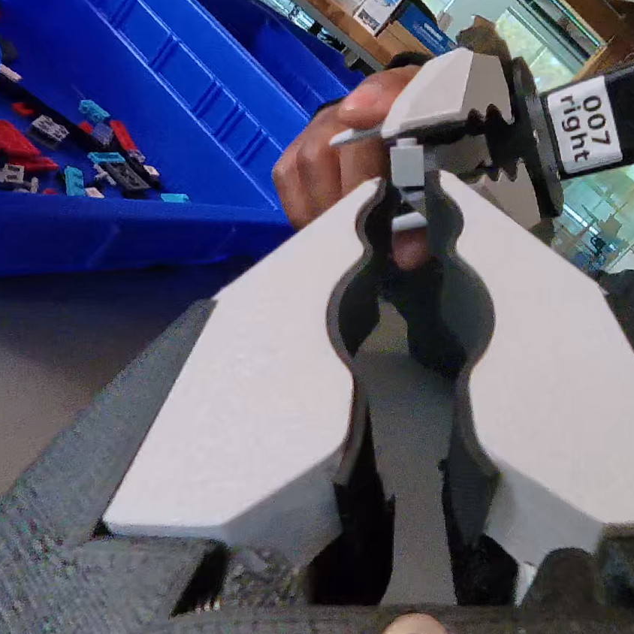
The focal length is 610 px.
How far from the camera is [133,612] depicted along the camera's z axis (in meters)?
0.064

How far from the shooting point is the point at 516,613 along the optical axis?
54mm

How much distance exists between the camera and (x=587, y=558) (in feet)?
0.198

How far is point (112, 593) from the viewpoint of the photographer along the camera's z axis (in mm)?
66

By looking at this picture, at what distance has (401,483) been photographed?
340mm

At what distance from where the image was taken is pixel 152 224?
27.2 centimetres
